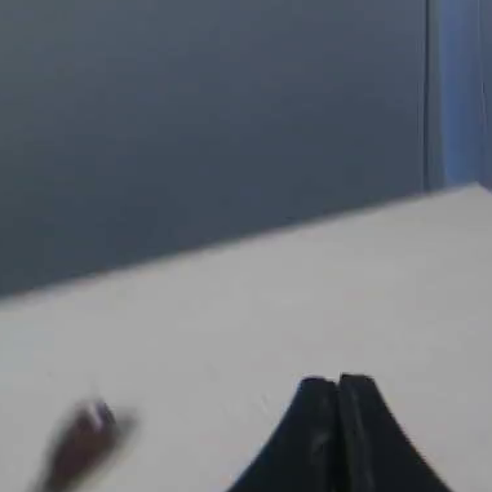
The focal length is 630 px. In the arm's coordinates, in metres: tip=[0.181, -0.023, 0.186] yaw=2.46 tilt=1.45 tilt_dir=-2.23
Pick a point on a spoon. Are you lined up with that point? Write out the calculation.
Spoon: pixel (74, 455)
Spot straight below the gripper: below the picture
Gap right in the picture ≈ -0.228 m
Gap up in the picture ≈ 0.243 m
Picture right, in the arm's axes = (cos(yaw), sin(yaw)) = (cos(2.46), sin(2.46)) = (-0.777, 0.630)
Picture up, in the arm's axes = (-sin(yaw), cos(yaw)) = (-0.630, -0.777)
Move = gap right × picture right + gap up × picture up = -0.228 × (-0.777, 0.630) + 0.243 × (-0.630, -0.777) = (0.024, -0.332) m
Goal = tip + move = (0.181, -0.023) + (0.024, -0.332) = (0.205, -0.355) m
Length of the move = √(0.024² + (-0.332)²) = 0.333 m
Lined up (within 0.02 m)? 0.333 ≥ 0.02, so no
